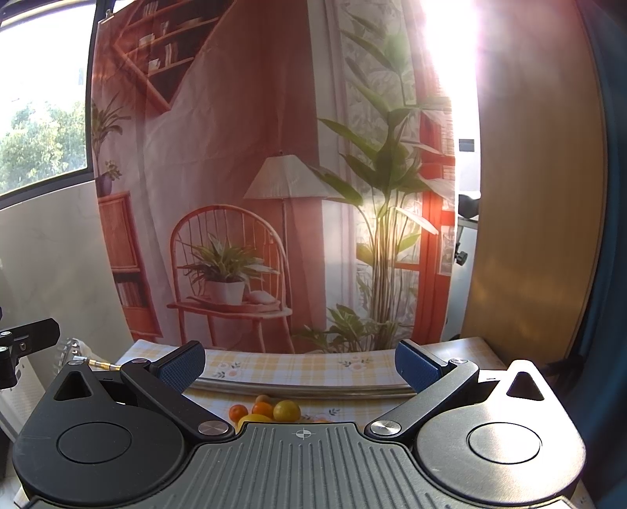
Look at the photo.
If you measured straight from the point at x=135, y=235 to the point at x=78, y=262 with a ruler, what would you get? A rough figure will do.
49 centimeters
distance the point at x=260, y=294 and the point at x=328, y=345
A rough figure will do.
28 centimeters
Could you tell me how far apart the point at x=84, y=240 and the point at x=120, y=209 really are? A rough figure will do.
41 centimeters
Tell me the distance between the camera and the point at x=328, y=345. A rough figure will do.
96 centimeters
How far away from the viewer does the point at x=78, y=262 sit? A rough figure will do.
109 centimeters
